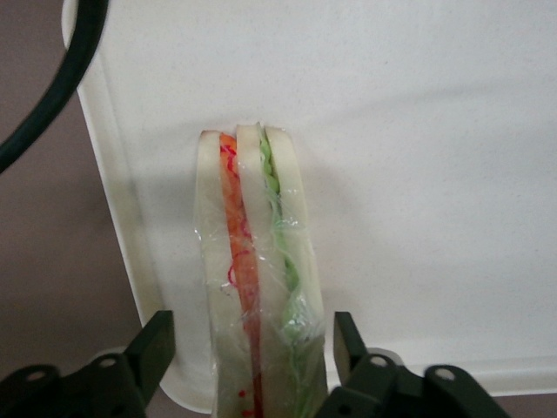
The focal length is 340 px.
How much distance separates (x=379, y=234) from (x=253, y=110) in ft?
0.33

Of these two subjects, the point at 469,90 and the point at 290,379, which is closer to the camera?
the point at 290,379

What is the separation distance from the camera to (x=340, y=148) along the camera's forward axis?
0.18 metres

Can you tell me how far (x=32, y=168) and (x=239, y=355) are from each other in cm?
16.3

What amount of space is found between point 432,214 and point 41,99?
0.742 ft

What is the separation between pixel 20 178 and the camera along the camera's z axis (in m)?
0.20

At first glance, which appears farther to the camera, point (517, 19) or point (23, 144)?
point (23, 144)

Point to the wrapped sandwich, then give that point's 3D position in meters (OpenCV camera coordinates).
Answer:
(257, 279), at (-0.010, 0.029, 0.148)

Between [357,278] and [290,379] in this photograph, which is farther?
[357,278]

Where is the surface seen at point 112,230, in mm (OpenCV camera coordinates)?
(-103, 10, 205)

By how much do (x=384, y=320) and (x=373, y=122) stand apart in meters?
0.12

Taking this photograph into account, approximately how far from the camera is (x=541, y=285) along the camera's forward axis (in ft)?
0.67

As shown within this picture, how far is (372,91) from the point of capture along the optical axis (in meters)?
0.17

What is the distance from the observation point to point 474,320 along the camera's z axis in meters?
0.21

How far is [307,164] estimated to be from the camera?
18.7cm

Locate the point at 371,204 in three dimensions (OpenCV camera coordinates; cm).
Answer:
(5.1, -0.5, 19.2)

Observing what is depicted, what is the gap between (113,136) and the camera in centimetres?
18.5

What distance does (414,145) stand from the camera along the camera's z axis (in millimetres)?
183
